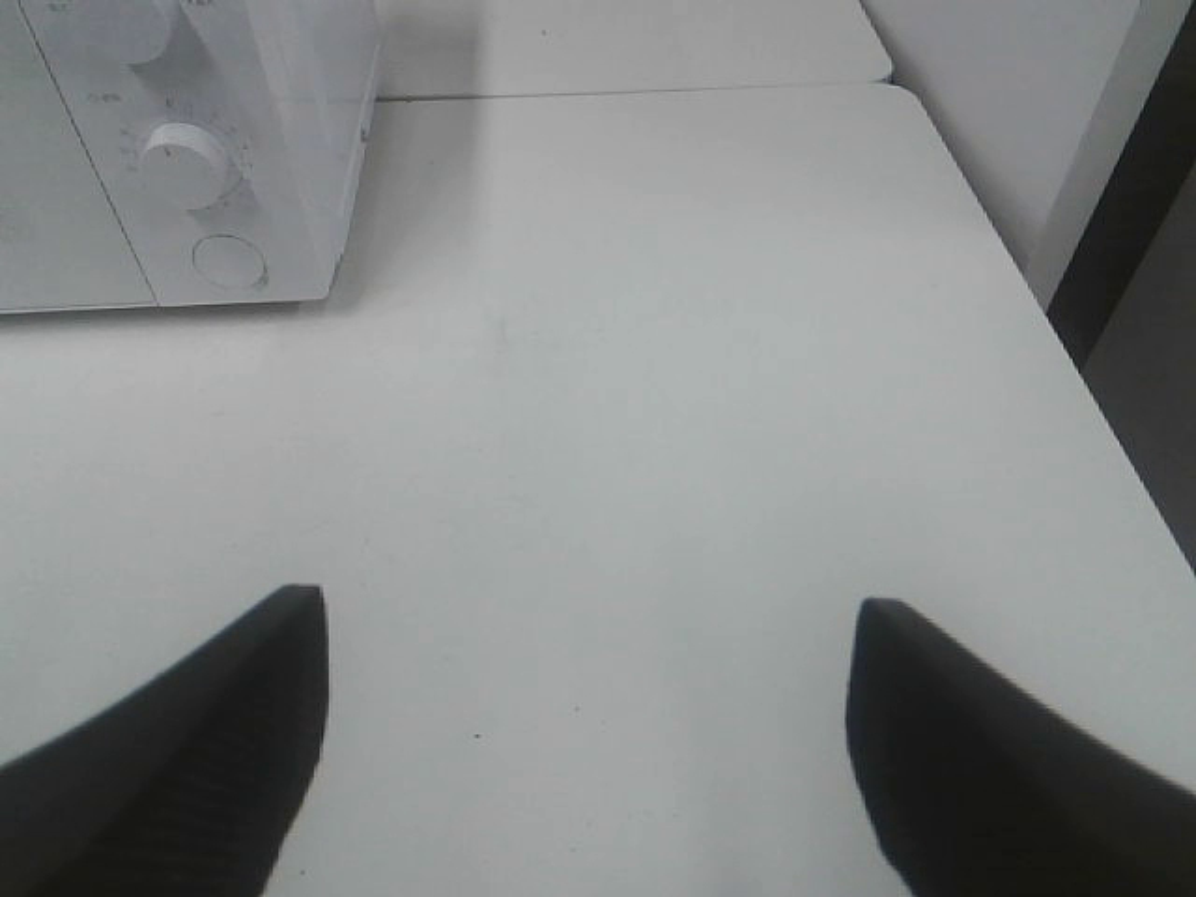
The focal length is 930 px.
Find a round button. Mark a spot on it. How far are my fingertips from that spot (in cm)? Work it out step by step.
Where the fingertips would meet: at (600, 658), depth ≈ 12.0 cm
Round button: at (230, 262), depth ≈ 49.2 cm
Forward = object depth − fingertip depth = 49.2 − 12.0 = 37.2 cm
Right of the fingertips ≈ -19.3 cm
Down from the fingertips ≈ -11.1 cm
Total distance = √(forward² + right² + down²) = √(37.2² + (-19.3)² + (-11.1)²) = 43.4 cm
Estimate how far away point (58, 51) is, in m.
0.407
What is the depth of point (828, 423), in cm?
46.9
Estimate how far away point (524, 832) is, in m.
0.337
